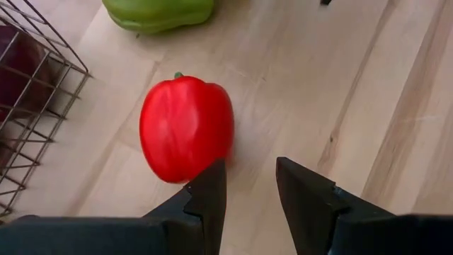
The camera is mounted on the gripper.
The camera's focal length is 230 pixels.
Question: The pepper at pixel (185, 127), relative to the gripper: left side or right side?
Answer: left

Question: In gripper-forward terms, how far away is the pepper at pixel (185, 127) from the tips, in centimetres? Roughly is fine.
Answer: 5 cm

